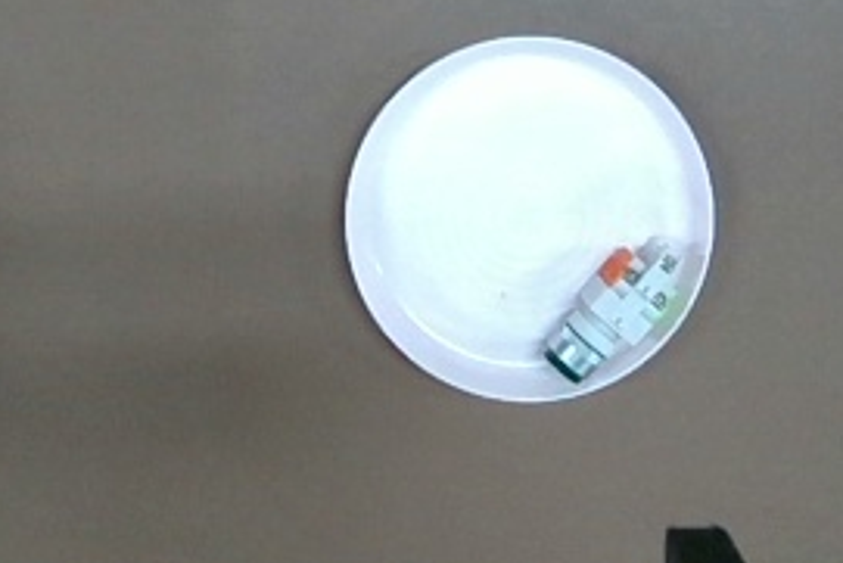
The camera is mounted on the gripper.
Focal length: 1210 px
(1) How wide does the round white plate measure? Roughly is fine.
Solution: About 185mm.
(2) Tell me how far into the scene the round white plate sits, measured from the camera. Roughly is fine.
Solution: About 615mm.
